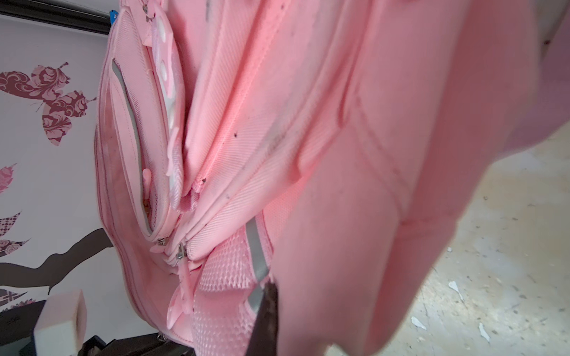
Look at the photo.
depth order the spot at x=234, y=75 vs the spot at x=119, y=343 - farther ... spot at x=119, y=343
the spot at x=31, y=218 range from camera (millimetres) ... 520
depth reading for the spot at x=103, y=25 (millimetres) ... 575
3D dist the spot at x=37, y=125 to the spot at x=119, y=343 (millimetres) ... 562
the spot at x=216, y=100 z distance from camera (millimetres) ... 97
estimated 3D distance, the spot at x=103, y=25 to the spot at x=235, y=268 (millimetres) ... 747
